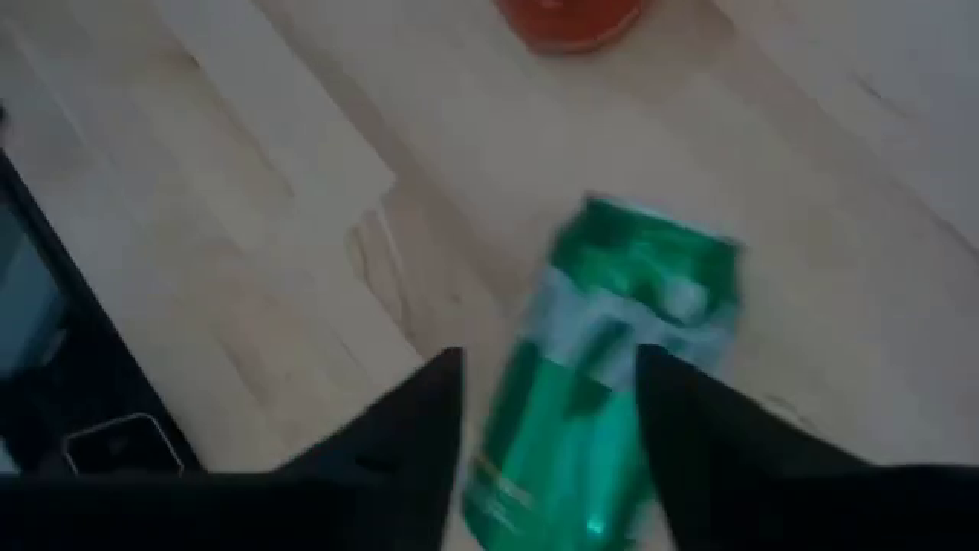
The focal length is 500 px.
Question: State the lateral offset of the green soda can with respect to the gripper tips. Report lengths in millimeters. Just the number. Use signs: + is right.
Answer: +29

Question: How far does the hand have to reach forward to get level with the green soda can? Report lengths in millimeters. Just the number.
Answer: 35

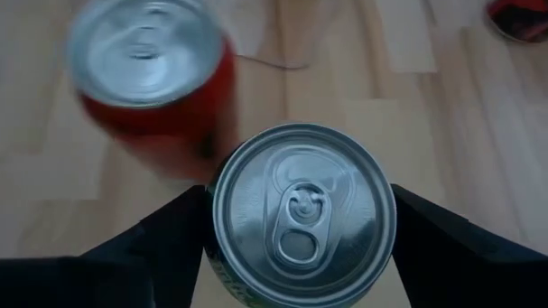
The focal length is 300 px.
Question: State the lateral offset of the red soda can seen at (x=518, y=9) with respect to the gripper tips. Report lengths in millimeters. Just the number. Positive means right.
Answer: +207

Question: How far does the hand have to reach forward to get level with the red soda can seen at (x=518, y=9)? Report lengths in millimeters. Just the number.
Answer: 179

